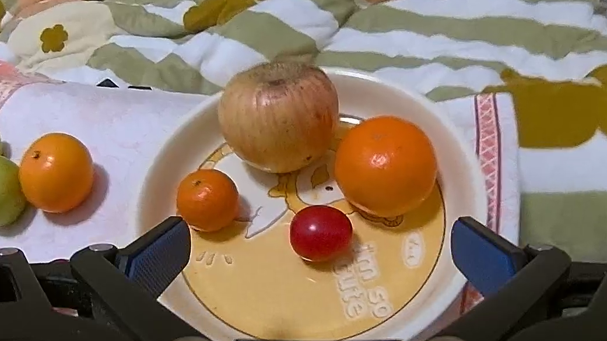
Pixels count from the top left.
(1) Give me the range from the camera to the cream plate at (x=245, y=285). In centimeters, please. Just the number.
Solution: 22.5
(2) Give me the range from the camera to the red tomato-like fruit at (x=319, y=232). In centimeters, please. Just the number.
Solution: 21.8
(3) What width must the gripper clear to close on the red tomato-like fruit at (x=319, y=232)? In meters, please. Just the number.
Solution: 0.033
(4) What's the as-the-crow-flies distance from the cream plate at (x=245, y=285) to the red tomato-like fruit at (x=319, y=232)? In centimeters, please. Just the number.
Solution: 5.3
